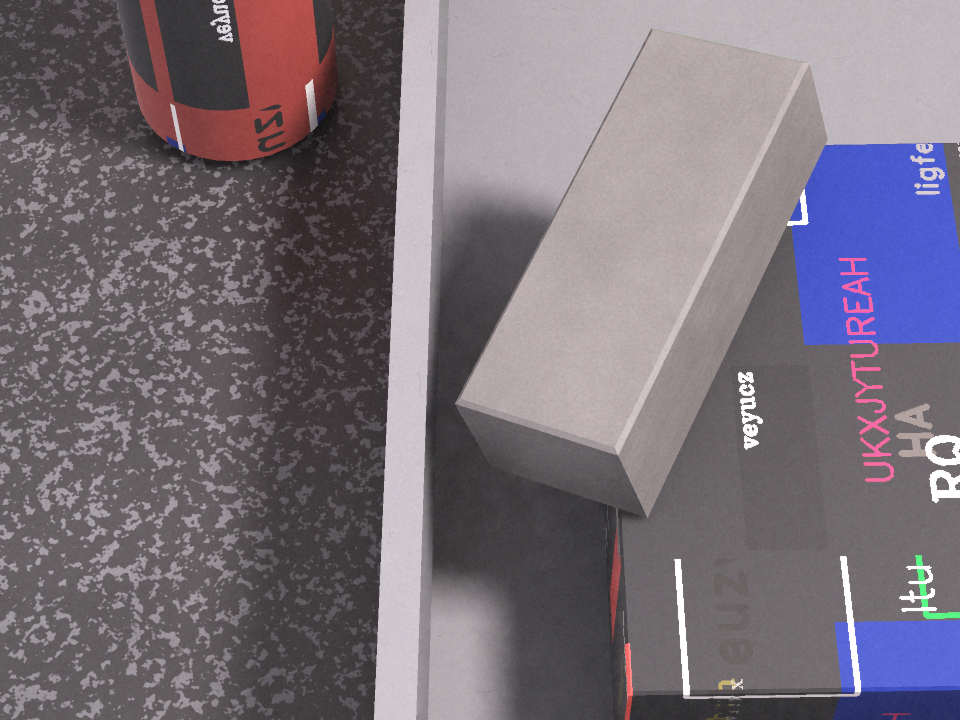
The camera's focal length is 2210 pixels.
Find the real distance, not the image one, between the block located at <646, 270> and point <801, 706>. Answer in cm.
11.5 centimetres
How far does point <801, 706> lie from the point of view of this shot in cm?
54.8 centimetres
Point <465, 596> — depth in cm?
61.9 centimetres
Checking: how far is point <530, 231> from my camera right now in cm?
68.4 centimetres
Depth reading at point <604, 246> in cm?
56.6 centimetres
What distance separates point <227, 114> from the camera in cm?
67.6 centimetres
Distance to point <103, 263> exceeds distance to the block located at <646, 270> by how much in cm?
12.5 centimetres
